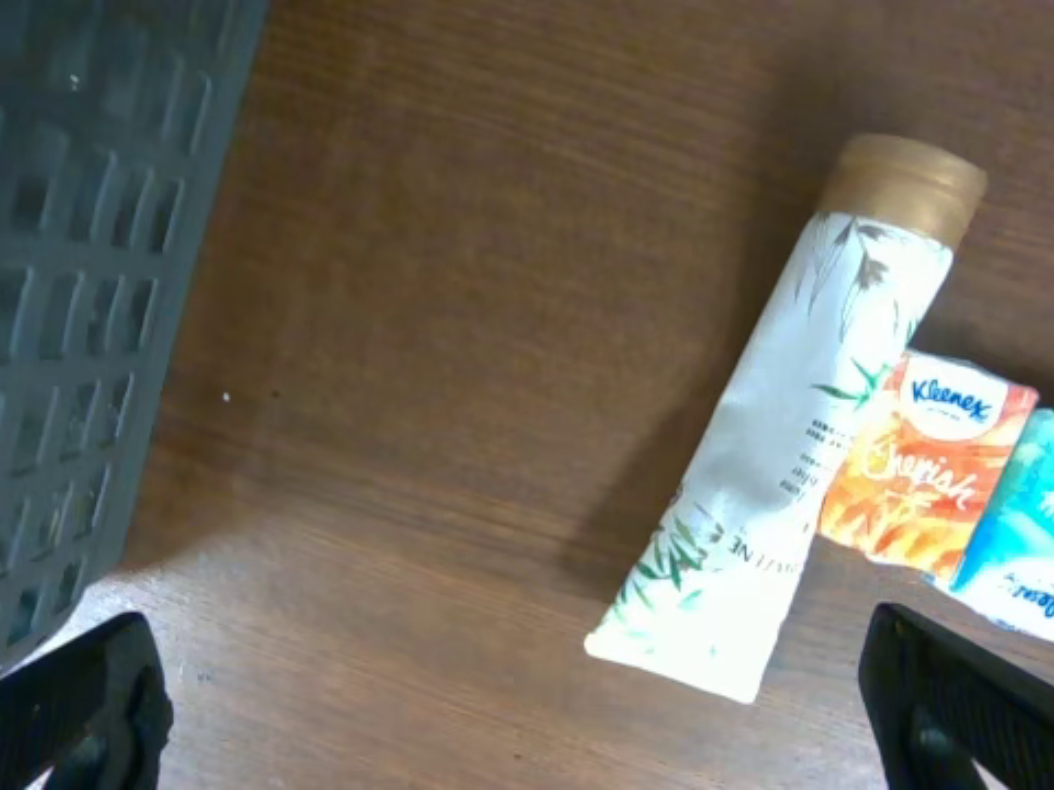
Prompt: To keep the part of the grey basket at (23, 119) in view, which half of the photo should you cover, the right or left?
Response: Right.

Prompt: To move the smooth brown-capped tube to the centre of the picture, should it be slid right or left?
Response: Left.

